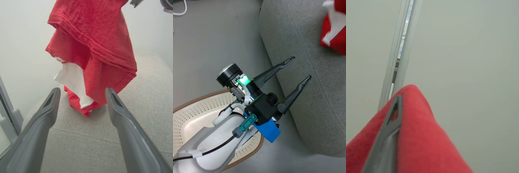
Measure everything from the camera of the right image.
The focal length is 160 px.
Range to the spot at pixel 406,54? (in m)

0.627 m

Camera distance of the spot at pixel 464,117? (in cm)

74.0 cm

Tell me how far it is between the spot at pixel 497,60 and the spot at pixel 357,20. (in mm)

593 mm

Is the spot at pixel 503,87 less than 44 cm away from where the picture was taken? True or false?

false

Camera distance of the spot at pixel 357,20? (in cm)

55.7 cm

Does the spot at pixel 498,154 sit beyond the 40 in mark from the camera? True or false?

false

